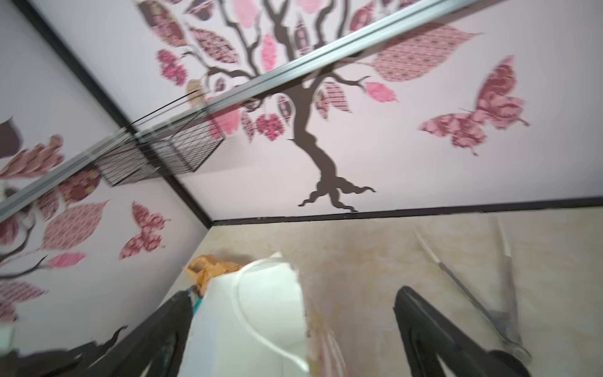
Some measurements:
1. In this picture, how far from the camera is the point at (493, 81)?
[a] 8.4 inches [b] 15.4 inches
b
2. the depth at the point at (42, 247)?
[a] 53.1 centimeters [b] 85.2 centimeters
a
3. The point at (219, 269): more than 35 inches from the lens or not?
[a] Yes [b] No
b
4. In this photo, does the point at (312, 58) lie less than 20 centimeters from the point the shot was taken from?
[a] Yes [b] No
b
